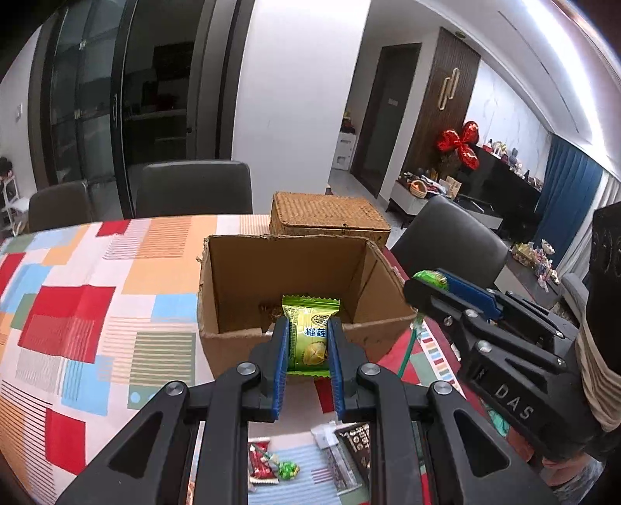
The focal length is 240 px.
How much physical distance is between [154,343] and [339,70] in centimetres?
139.3

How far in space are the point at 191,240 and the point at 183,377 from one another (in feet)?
1.05

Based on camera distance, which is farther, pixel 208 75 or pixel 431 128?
pixel 431 128

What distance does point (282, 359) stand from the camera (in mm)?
89

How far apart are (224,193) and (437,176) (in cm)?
251.8

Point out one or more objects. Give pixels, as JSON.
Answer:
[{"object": "patchwork tablecloth", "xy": [78, 303]}]

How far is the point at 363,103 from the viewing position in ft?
9.34

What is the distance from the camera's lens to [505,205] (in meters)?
2.52

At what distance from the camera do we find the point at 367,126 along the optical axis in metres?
2.97

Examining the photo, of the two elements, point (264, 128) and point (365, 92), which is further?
point (365, 92)

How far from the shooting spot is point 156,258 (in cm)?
43.6

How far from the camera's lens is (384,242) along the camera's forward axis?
526mm

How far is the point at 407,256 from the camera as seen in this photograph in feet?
2.70

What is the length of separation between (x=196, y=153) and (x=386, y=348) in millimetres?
1576

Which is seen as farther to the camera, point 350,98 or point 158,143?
point 350,98

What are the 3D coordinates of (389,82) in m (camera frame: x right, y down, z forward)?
(1.107, -2.465, 2.392)

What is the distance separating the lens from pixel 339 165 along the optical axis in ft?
11.27

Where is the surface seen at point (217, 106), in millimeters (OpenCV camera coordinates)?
(-501, -876, 1045)
